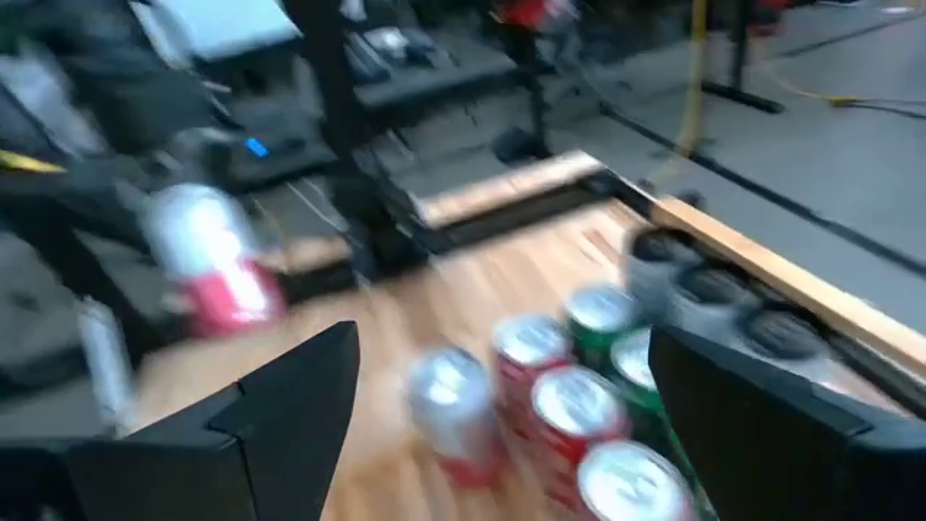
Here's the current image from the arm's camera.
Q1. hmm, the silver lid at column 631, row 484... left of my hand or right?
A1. right

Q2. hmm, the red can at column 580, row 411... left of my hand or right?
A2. right

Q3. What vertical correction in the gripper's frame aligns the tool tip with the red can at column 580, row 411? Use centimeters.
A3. 14.6 centimeters down

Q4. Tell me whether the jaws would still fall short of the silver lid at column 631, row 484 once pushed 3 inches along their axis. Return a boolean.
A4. true

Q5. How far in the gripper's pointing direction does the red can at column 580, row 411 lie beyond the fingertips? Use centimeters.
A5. 15.7 centimeters

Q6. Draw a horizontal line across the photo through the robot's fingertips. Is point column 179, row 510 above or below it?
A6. below

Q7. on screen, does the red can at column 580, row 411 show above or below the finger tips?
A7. below

